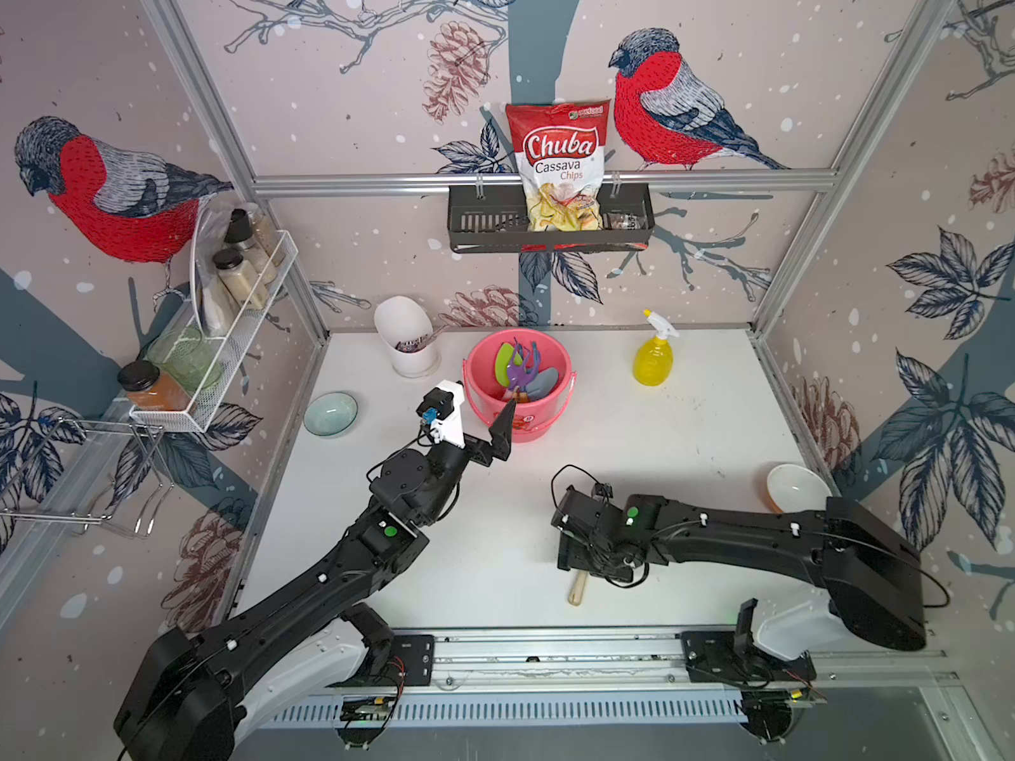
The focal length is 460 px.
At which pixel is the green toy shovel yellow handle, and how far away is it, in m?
(501, 362), 0.998 m
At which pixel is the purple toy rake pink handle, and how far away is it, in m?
(525, 362), 0.979 m
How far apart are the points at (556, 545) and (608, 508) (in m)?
0.26
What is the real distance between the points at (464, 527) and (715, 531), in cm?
51.4
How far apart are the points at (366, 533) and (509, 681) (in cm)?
38.0
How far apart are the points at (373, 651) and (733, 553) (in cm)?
49.8
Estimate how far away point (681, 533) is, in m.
0.54
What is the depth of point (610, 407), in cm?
107.5
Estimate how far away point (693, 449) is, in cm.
100.5
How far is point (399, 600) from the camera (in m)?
0.82
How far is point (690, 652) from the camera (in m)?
0.75
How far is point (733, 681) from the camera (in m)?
0.67
